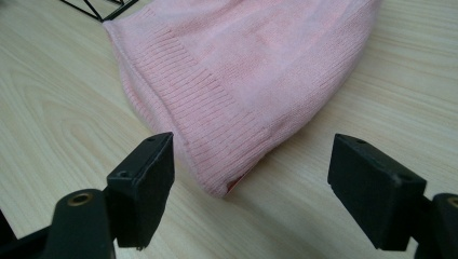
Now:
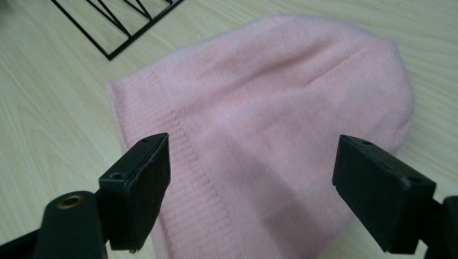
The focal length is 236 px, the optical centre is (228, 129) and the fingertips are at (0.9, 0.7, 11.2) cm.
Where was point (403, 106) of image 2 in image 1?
out of view
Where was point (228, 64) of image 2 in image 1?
out of view
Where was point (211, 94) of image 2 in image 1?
[205, 16]
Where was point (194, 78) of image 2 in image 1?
[189, 5]
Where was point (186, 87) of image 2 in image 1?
[181, 13]
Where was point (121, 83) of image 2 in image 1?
[120, 22]
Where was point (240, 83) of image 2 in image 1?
[231, 6]
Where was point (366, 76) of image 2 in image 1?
out of view
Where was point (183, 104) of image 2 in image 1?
[180, 23]
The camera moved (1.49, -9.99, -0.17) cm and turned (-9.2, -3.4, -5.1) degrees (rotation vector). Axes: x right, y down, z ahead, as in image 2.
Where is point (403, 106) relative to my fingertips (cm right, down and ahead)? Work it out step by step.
Match in image 1: out of view, so can't triangulate
Depth ≈ 13.3 cm
Right of the camera = (x − centre x) × depth ÷ focal length = (403 − 228) × 13.3 ÷ 236 = 9.9 cm
Down from the camera = (y − centre y) × depth ÷ focal length = (106 − 129) × 13.3 ÷ 236 = -1.3 cm
From the fingertips = (right, down, depth) − fingertips = (9.9, -1.3, 13.3) − (0.9, 0.7, 11.2) = (9.0, -2.0, 2.1) cm
Would the fingertips close on that exact spot? no
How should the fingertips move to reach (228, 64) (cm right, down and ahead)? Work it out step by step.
Match in image 1: out of view, so can't triangulate
Depth ≈ 18.0 cm
Right of the camera = (x − centre x) × depth ÷ focal length = (228 − 228) × 18.0 ÷ 236 = 0.0 cm
Down from the camera = (y − centre y) × depth ÷ focal length = (64 − 129) × 18.0 ÷ 236 = -5.0 cm
From the fingertips = (right, down, depth) − fingertips = (0.0, -5.0, 18.0) − (0.9, 0.7, 11.2) = (-0.9, -5.7, 6.8) cm
Would the fingertips close on that exact spot? no
